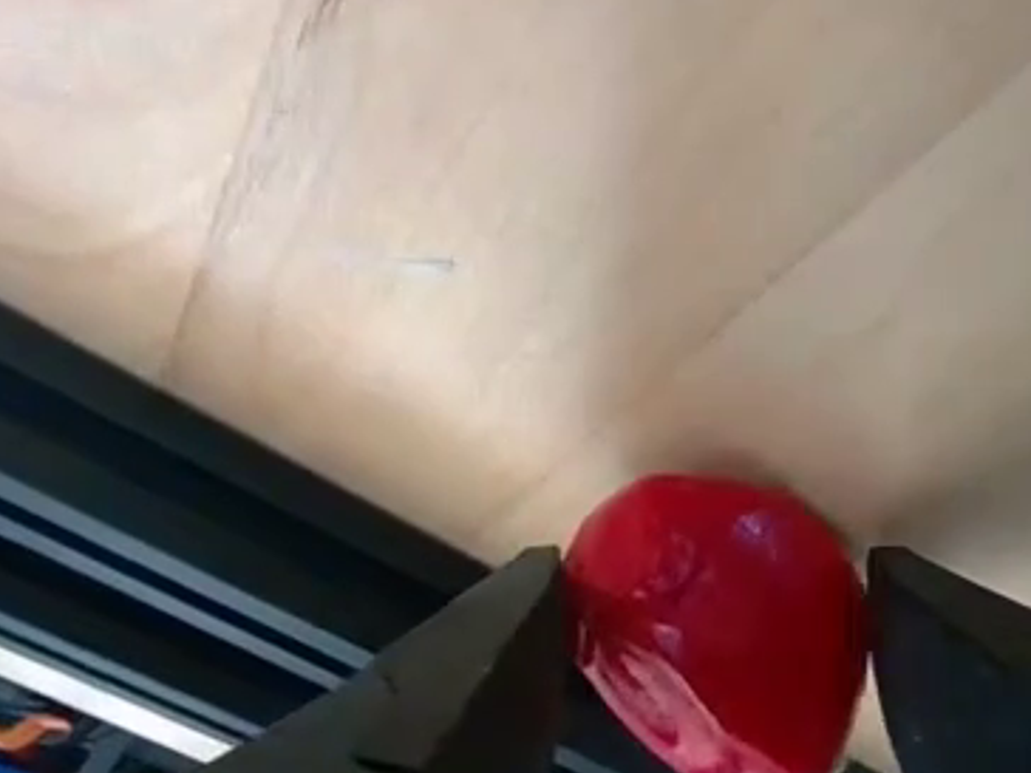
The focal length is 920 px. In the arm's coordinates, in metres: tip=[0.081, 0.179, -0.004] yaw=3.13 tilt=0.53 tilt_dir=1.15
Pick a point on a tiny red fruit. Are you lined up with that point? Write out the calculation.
Tiny red fruit: pixel (715, 624)
Going straight down, the gripper lands at: (721, 606)
Gap right in the picture ≈ 0.000 m
Gap up in the picture ≈ 0.008 m
Picture right, in the arm's axes = (cos(yaw), sin(yaw)) = (cos(3.13), sin(3.13)) = (-1.000, 0.012)
Picture up, in the arm's axes = (-sin(yaw), cos(yaw)) = (-0.012, -1.000)
Move = gap right * picture right + gap up * picture up = 0.000 * (-1.000, 0.012) + 0.008 * (-0.012, -1.000) = (0.000, -0.008) m
New position = tip + move = (0.081, 0.179) + (0.000, -0.008) = (0.081, 0.171) m
Length of the move = sqrt(0.000^2 + (-0.008)^2) = 0.008 m
Lined up (within 0.02 m)? 0.008 < 0.02, so yes
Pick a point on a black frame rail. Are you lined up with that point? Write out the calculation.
Black frame rail: pixel (66, 465)
Going straight down, the gripper lands at: (721, 606)
Gap right in the picture ≈ -0.083 m
Gap up in the picture ≈ 0.008 m
Picture right, in the arm's axes = (cos(yaw), sin(yaw)) = (cos(3.13), sin(3.13)) = (-1.000, 0.012)
Picture up, in the arm's axes = (-sin(yaw), cos(yaw)) = (-0.012, -1.000)
Move = gap right * picture right + gap up * picture up = -0.083 * (-1.000, 0.012) + 0.008 * (-0.012, -1.000) = (0.083, -0.009) m
New position = tip + move = (0.081, 0.179) + (0.083, -0.009) = (0.164, 0.170) m
Length of the move = sqrt(0.083^2 + (-0.009)^2) = 0.083 m
Lined up (within 0.02 m)? 0.083 >= 0.02, so no
